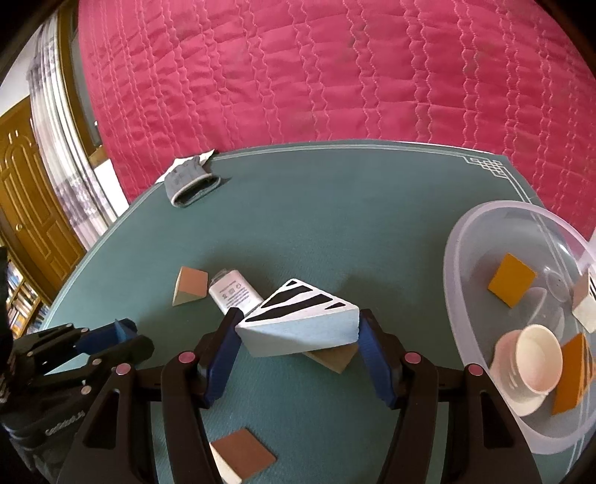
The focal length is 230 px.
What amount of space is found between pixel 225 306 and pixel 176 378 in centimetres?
9.4

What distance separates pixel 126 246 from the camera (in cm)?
29.4

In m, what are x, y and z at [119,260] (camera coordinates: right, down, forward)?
(-0.274, 0.012, 0.272)

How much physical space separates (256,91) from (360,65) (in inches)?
8.28

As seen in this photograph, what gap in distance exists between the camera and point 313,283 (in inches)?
7.14

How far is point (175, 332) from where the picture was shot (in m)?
0.169

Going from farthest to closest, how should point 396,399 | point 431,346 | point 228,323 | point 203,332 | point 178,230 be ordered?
point 178,230, point 203,332, point 431,346, point 228,323, point 396,399

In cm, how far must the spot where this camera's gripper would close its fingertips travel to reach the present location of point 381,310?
6.1

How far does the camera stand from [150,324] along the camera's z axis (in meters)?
0.179

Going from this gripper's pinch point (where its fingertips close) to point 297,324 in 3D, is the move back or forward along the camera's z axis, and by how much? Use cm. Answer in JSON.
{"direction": "back", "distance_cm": 2.6}

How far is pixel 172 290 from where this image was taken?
8.08 inches

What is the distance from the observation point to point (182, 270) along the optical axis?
0.636 ft

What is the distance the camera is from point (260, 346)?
109 millimetres

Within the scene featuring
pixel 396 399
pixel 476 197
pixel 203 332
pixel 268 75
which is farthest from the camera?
pixel 268 75

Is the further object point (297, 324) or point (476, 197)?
point (476, 197)

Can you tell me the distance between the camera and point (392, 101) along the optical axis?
32.3 centimetres

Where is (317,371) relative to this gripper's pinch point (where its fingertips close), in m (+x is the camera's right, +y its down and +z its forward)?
(0.011, 0.038, 0.001)

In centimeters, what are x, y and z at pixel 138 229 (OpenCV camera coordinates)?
(-27.4, -3.9, 32.3)

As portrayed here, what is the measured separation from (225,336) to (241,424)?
7.5 cm

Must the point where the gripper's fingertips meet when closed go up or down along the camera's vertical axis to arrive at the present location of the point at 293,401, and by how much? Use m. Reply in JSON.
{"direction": "down", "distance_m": 0.054}

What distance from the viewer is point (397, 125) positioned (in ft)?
1.150

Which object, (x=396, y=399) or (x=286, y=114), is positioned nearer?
(x=396, y=399)

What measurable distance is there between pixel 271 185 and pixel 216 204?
0.083 m

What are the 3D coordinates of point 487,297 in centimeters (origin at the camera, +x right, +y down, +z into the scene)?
(14.5, 3.5, 13.1)

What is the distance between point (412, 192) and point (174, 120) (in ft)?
1.875

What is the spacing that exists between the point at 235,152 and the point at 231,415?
489mm

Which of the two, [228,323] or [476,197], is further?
[476,197]
